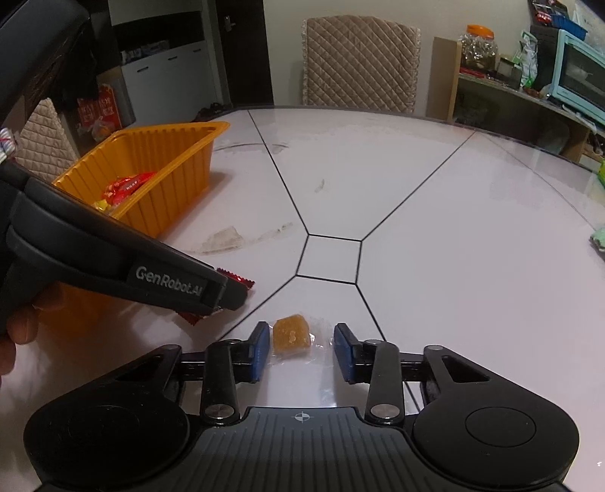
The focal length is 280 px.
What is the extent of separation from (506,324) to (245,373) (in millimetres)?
185

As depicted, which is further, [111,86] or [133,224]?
[111,86]

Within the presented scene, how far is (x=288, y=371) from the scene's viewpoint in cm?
16.0

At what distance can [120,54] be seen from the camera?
1340mm

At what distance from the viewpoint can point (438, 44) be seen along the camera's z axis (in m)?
0.754

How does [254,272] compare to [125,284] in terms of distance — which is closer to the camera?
[125,284]

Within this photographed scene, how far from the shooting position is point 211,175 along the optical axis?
318 mm

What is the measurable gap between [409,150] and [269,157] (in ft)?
0.611

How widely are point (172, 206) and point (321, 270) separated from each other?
15.2cm

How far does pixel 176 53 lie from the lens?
5.990 ft

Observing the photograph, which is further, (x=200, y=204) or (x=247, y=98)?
(x=247, y=98)

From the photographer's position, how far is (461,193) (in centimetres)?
27.1

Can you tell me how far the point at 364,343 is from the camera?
3.96 inches

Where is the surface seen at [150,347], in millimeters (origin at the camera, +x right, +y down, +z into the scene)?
(-108, 61, 173)

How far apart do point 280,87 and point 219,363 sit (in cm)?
140.8

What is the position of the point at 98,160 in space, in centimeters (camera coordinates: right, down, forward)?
(-27.7, -13.7, 29.0)

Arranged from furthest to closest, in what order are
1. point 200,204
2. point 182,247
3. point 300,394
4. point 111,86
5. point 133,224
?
point 111,86, point 200,204, point 182,247, point 133,224, point 300,394

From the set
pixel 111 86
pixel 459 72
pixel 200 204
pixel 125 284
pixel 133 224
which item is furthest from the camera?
pixel 111 86

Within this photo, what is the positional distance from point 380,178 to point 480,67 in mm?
904

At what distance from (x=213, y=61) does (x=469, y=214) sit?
310.6cm

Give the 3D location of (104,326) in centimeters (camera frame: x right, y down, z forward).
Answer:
(-16.0, 5.2, 18.4)

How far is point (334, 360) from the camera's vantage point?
6.43 inches

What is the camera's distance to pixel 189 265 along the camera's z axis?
0.301 feet
